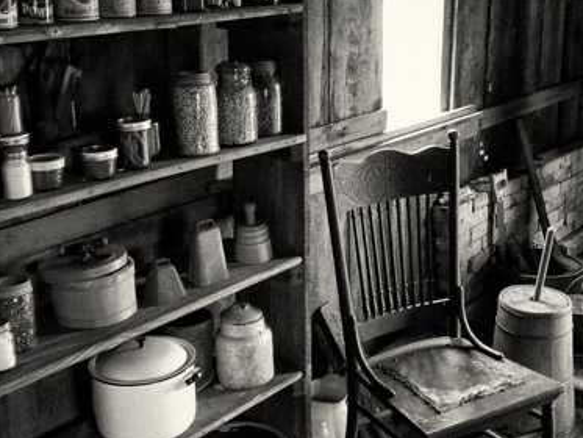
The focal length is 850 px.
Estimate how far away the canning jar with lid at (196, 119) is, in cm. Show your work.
Edges: (193, 71), (197, 157)
True size ≈ 23.0 cm
Apparent size = √((197 - 193)² + (157 - 71)²) = 86 px
Depth = focal length · true size / apparent size = 850 · 23.0 / 86 = 227.3 cm
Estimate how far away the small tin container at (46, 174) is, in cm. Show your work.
Edges: (46, 152), (46, 191)
True size ≈ 9.0 cm
Apparent size = 191 - 152 = 39 px
Depth = focal length · true size / apparent size = 850 · 9.0 / 39 = 196.2 cm
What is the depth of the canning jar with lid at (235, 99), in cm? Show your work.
Edges: (234, 61), (240, 146)
True size ≈ 23.9 cm
Apparent size = √((240 - 234)² + (146 - 61)²) = 85 px
Depth = focal length · true size / apparent size = 850 · 23.9 / 85 = 239.0 cm
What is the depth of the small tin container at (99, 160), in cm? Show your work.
Edges: (80, 162), (117, 162)
True size ≈ 9.1 cm
Apparent size = 117 - 80 = 37 px
Depth = focal length · true size / apparent size = 850 · 9.1 / 37 = 209.1 cm
